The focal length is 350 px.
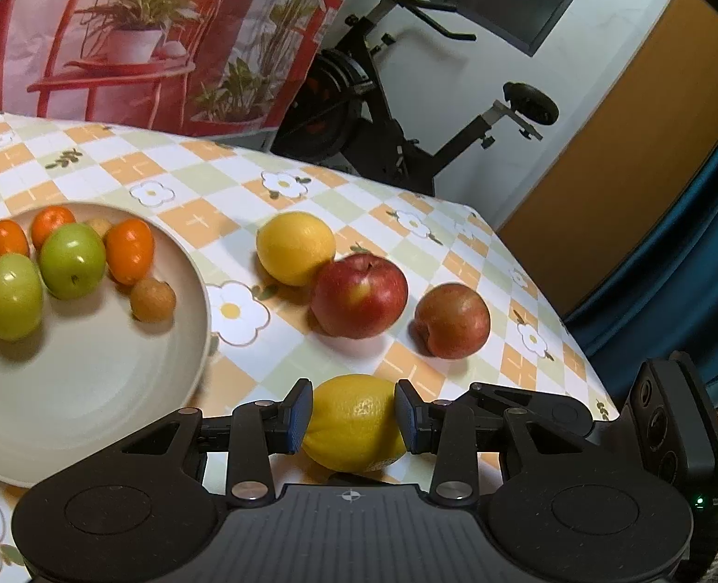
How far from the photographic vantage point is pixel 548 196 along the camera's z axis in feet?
2.54

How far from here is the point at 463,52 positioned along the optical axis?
3.727 ft

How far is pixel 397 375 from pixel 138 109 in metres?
0.85

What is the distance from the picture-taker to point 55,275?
0.14 meters

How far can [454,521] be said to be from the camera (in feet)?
0.16

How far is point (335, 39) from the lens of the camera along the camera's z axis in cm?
109.1

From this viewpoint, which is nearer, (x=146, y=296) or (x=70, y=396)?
(x=70, y=396)

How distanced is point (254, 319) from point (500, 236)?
825mm

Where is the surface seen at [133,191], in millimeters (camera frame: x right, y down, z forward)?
(-202, -92, 256)

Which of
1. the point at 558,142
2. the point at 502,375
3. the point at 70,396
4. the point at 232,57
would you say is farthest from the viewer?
the point at 558,142

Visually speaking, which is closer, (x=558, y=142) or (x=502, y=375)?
(x=502, y=375)

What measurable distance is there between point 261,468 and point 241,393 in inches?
5.31

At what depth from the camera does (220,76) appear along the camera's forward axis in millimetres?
799

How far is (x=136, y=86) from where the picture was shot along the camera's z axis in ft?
1.91

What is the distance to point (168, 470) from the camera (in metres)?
0.06

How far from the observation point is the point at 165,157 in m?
0.31

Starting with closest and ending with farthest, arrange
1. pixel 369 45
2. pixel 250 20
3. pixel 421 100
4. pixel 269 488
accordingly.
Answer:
pixel 269 488 < pixel 250 20 < pixel 369 45 < pixel 421 100

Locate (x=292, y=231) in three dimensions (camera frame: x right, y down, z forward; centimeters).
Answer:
(-4.7, -4.2, 24.1)

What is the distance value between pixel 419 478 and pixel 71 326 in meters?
0.24

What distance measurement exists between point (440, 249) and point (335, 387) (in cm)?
32.4

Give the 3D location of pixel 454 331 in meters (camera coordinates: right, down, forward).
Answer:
(0.074, 0.031, 0.263)

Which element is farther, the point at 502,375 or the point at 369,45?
the point at 369,45

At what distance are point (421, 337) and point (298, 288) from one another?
114 mm
